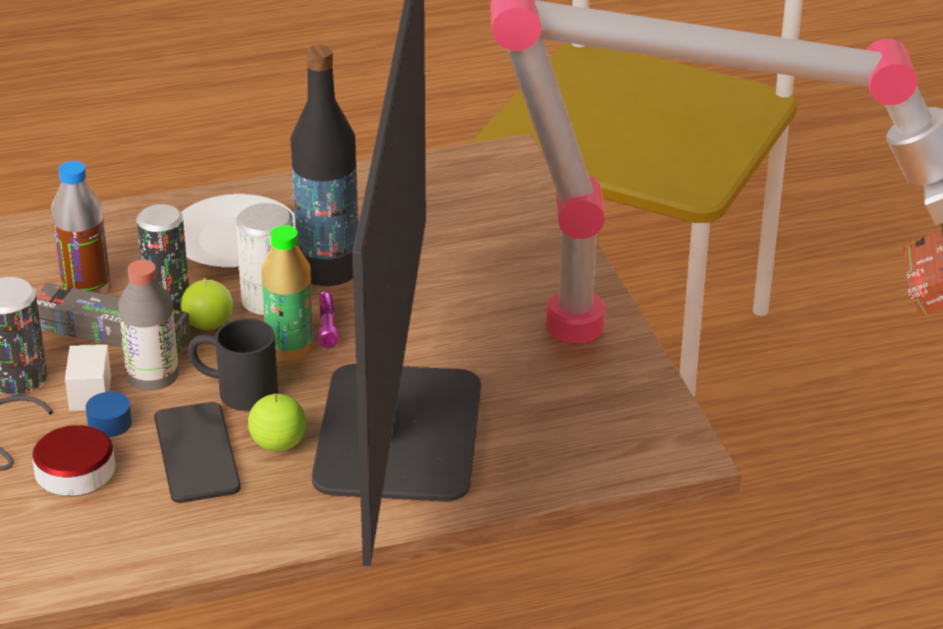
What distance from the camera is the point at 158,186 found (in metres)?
4.227

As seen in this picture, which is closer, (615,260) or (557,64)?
(557,64)

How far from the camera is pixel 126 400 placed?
2.355 m

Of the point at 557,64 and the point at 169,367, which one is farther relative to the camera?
the point at 557,64

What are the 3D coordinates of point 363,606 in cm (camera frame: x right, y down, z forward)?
(-16.5, 44.9, 328.5)

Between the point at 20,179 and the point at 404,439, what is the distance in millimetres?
2122

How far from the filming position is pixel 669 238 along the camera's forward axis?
4092 mm

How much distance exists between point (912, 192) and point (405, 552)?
2265mm

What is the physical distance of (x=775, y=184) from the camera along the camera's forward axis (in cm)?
372.4

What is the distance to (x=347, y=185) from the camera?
98.54 inches

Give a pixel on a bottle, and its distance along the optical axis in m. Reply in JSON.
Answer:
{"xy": [80, 232], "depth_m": 2.486}

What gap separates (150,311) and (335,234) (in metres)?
0.279

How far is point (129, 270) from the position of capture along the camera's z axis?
234.2cm

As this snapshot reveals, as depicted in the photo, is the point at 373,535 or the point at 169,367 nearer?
the point at 373,535

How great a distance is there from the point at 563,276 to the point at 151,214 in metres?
0.478

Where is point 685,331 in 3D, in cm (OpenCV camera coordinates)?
(34.9, 2.8, 349.7)

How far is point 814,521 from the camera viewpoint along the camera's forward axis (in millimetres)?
3448

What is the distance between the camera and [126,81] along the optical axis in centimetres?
455.4
